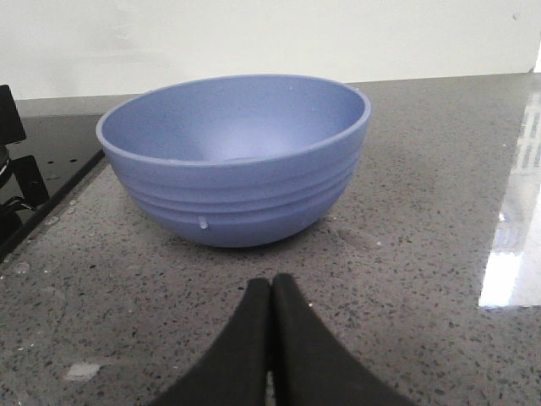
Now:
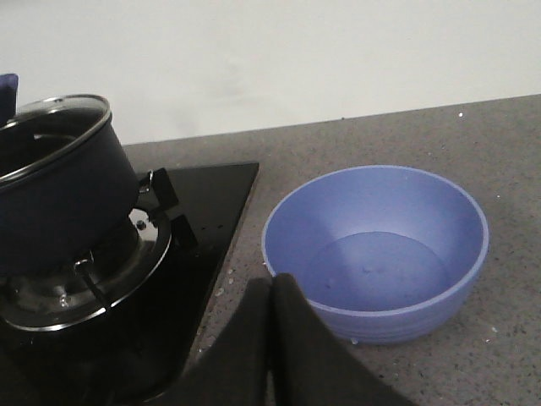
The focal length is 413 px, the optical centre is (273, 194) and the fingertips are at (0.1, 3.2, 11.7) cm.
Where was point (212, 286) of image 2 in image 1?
[43, 214]
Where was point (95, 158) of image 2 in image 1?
out of view
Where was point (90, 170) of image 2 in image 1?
out of view
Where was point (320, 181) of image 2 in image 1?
[193, 85]
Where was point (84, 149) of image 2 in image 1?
out of view
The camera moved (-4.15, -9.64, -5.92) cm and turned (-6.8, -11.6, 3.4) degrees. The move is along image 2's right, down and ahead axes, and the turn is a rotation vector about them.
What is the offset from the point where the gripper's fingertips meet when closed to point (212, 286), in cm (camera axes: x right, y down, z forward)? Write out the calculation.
In image 1: (43, 214)
Lens distortion: small
Without the rotation = (43, 214) rotated by (6.8, 11.6, -3.4) degrees = (143, 175)
Parallax in y = 175 - 286 = -111 px
Pixels from centre = 175 - 194 = -19 px
Depth = (focal length * move down - pixels from centre * move ahead) / parallax = (413 * (-9.64) - (-19) * (-5.92)) / (-111) = (-3981.32 - 112.48) / (-111) = -4093.8 / (-111) = 36.9 cm
Right of the camera = (x - centre x) * depth / focal length = (212 - 273) * 36.9 / 413 = -5.5 cm
Down from the camera = (y - centre y) * depth / focal length = (286 - 194) * 36.9 / 413 = 8.2 cm
Offset = (right, down, depth) - fingertips = (-5.5, 8.2, 36.9) - (0.1, 3.2, 11.7) = (-5.6, 5.0, 25.2) cm
Between the fingers? no
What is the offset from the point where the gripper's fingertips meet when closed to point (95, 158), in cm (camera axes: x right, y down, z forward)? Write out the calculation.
In image 1: out of view, so can't triangulate
Depth by eye ~ 33.1 cm
Right of the camera ~ -14.1 cm
Down from the camera ~ -2.8 cm
Offset = (right, down, depth) - fingertips = (-14.1, -2.8, 33.1) - (0.1, 3.2, 11.7) = (-14.2, -6.0, 21.4) cm
Between the fingers? no
